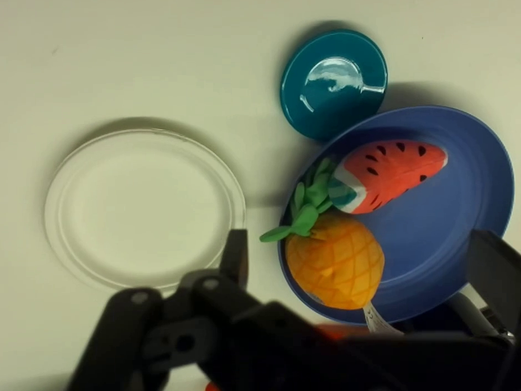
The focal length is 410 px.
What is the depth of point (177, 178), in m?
0.377
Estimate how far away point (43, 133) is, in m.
0.339
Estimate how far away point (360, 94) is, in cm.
37.0
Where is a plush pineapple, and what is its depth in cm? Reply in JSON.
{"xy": [336, 263], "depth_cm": 35.2}
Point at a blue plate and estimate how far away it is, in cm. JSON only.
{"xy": [437, 241], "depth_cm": 46.5}
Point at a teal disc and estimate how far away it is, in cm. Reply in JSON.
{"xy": [333, 74], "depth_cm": 35.7}
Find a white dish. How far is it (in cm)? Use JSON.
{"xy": [145, 207], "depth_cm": 38.3}
